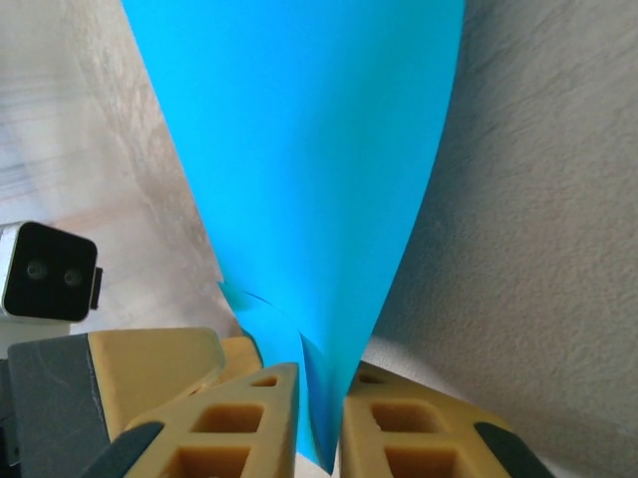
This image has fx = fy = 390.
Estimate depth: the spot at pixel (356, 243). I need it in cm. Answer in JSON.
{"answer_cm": 8.6}

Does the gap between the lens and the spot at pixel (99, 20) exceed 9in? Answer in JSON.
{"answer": false}

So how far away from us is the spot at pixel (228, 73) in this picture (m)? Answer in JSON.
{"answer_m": 0.098}

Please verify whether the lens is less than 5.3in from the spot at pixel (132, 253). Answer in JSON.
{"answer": false}

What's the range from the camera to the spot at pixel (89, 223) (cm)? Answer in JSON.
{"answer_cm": 36.4}

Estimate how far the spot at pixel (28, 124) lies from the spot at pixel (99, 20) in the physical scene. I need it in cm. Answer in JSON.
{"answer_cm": 33.7}

